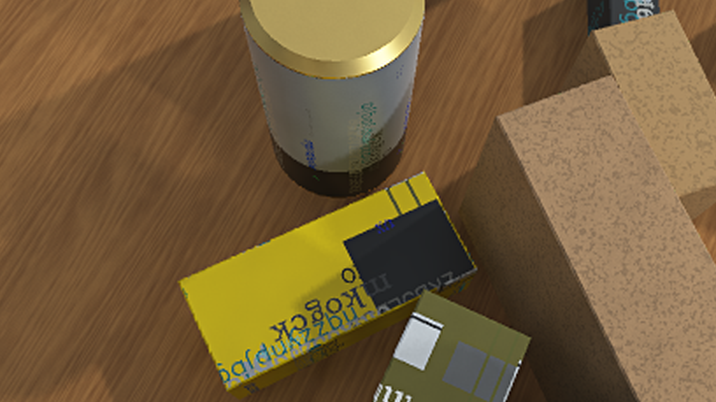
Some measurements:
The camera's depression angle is 69°.
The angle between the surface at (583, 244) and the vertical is 90°.
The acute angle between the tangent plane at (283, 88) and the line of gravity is 0°.
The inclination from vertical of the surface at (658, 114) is 90°.
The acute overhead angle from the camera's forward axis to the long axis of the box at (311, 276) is 63°.
